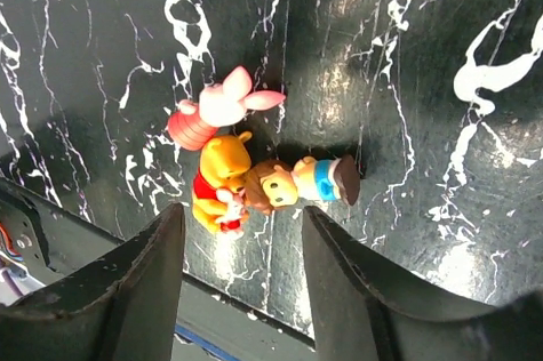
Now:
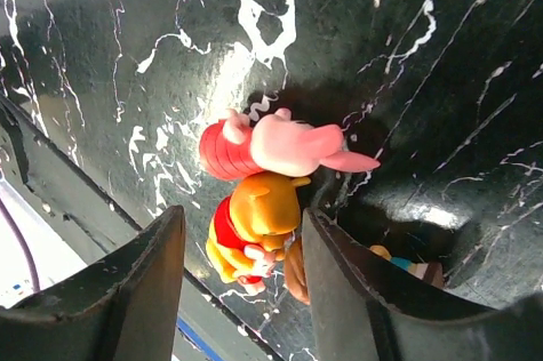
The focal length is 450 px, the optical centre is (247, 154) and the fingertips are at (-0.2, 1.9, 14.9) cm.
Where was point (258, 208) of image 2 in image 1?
[217, 156]
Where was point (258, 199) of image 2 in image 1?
[215, 147]
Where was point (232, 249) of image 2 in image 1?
[209, 200]
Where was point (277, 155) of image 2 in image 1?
[217, 110]
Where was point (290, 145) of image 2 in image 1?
[223, 98]
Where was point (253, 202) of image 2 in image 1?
[212, 152]
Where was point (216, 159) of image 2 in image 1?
[181, 131]
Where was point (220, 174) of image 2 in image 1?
[187, 143]
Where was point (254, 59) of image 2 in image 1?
[191, 60]
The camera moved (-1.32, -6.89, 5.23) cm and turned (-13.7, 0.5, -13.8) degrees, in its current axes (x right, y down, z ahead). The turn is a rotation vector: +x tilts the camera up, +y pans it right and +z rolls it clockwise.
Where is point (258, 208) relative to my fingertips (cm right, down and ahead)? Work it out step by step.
Same point in image 1: (217, 156)
Lens distortion: small
Corrected for the turn = (217, 156) rotated by (13.7, -0.5, 13.8) degrees = (226, 39)
Disparity in y = 39 - 208 = -169 px
Pixels from centre = 39 - 154 = -115 px
Depth = (focal length * move down - pixels from centre * move ahead) / disparity = (450 * (-6.89) - (-115) * 5.23) / (-169) = (-3100.5 - (-601.45)) / (-169) = -2499.05 / (-169) = 14.8 cm
Right of the camera = (x - centre x) * depth / focal length = (258 - 247) * 14.8 / 450 = 0.4 cm
Down from the camera = (y - centre y) * depth / focal length = (208 - 154) * 14.8 / 450 = 1.8 cm
Offset = (right, down, depth) - fingertips = (0.4, 1.8, 14.8) - (-0.2, 1.9, 14.9) = (0.6, -0.1, -0.1) cm
Would the fingertips close on that exact spot? yes
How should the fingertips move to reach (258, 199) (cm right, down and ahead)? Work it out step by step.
Same point in image 1: (215, 147)
Lens distortion: small
Corrected for the turn = (215, 147) rotated by (13.7, -0.5, 13.8) degrees = (226, 30)
Disparity in y = 30 - 199 = -169 px
Pixels from centre = 30 - 154 = -124 px
Depth = (focal length * move down - pixels from centre * move ahead) / disparity = (450 * (-6.89) - (-124) * 5.23) / (-169) = (-3100.5 - (-648.52)) / (-169) = -2451.98 / (-169) = 14.5 cm
Right of the camera = (x - centre x) * depth / focal length = (258 - 247) * 14.5 / 450 = 0.4 cm
Down from the camera = (y - centre y) * depth / focal length = (199 - 154) * 14.5 / 450 = 1.4 cm
Offset = (right, down, depth) - fingertips = (0.4, 1.4, 14.5) - (-0.2, 1.9, 14.9) = (0.6, -0.5, -0.4) cm
Would the fingertips close on that exact spot? yes
